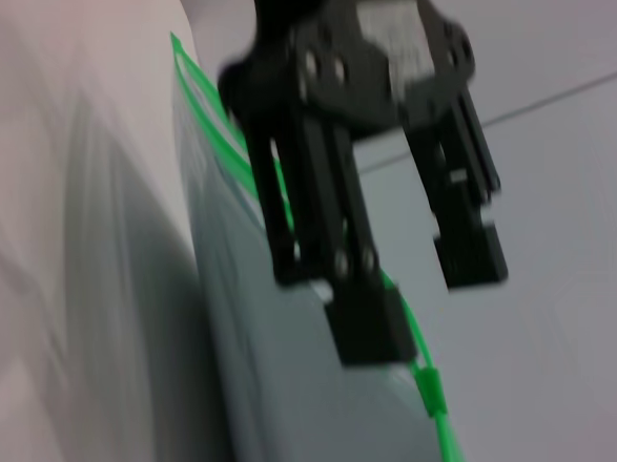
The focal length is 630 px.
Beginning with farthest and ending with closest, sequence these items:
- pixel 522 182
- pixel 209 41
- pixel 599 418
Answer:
pixel 209 41, pixel 522 182, pixel 599 418

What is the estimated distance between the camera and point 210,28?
27.50 inches

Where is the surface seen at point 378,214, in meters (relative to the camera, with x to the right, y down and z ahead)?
(0.057, -0.013, 0.513)

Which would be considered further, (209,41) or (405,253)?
(209,41)

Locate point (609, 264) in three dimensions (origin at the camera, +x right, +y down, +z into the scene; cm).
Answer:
(20.9, 2.3, 44.5)

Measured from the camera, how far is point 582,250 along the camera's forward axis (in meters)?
0.457

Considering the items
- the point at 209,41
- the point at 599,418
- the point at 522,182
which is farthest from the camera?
the point at 209,41

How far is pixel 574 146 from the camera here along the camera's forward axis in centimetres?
50.4

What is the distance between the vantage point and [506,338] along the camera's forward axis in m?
0.437

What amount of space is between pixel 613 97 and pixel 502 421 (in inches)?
11.05

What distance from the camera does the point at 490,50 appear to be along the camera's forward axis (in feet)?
1.908

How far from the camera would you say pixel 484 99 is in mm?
550

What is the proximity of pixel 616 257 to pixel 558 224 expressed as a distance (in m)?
0.047

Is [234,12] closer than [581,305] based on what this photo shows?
No

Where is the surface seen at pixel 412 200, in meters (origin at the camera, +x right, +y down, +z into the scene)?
(0.084, -0.025, 0.512)

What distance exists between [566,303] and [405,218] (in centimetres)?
13.3

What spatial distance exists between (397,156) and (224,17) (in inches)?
11.33

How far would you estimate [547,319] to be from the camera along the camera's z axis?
43.8 cm

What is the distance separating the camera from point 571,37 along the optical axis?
0.564 m

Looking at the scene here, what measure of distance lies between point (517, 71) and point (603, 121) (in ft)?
0.296

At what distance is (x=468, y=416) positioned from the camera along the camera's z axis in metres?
0.416

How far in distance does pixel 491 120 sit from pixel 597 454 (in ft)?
0.901
